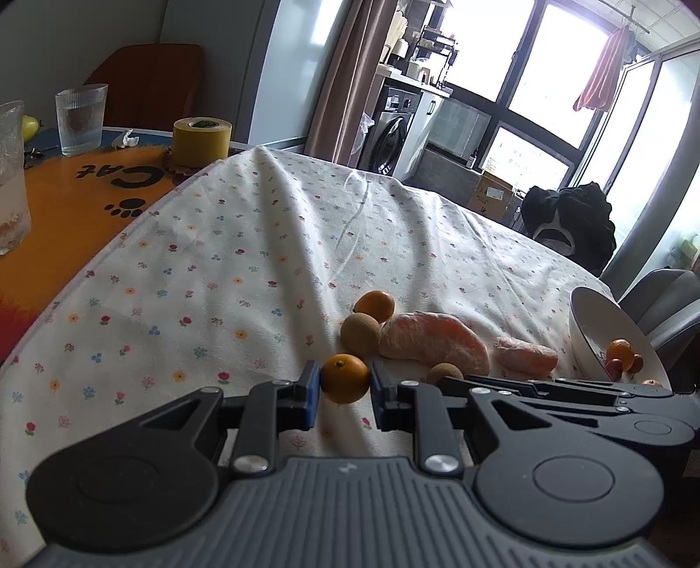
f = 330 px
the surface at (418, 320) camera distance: 23.0 cm
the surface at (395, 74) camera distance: 130.7 cm
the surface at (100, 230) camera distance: 22.9 cm
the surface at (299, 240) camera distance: 27.3 cm
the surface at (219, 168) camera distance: 33.2 cm
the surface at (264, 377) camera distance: 18.0 cm
